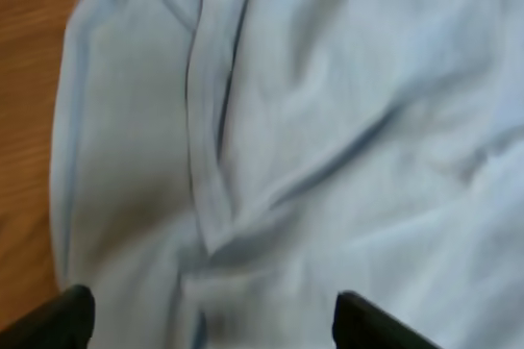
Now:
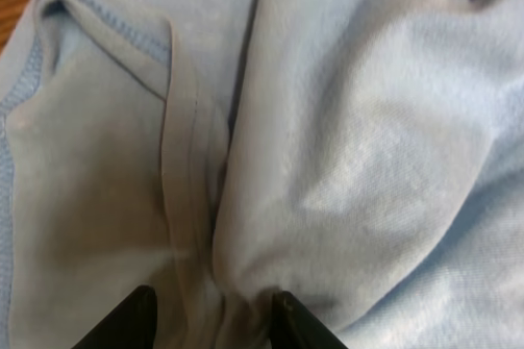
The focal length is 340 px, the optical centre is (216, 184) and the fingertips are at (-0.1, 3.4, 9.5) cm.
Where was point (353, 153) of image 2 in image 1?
[317, 72]
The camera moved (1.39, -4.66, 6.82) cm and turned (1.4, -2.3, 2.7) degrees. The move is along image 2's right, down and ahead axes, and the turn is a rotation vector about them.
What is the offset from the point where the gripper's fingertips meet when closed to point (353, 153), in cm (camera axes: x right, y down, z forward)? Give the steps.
Same point in image 1: (317, 72)
Lens distortion: small
With the camera's turn undone = (317, 72) rotated by (-1.4, 2.3, -2.7) degrees = (326, 75)
Shift in y = 75 - 153 = -78 px
Pixels from centre = 75 - 184 = -109 px
Depth = (focal length × move down - pixels from centre × move ahead) / shift = (340 × (-4.66) - (-109) × 6.82) / (-78) = (-1584.4 - (-743.38)) / (-78) = -841.02 / (-78) = 10.8 cm
Right of the camera = (x - centre x) × depth / focal length = (353 - 216) × 10.8 / 340 = 4.4 cm
Down from the camera = (y - centre y) × depth / focal length = (153 - 184) × 10.8 / 340 = -1.0 cm
Offset = (right, down, depth) - fingertips = (4.4, -1.0, 10.8) - (-0.1, 3.4, 9.5) = (4.5, -4.4, 1.3) cm
Between the fingers? no
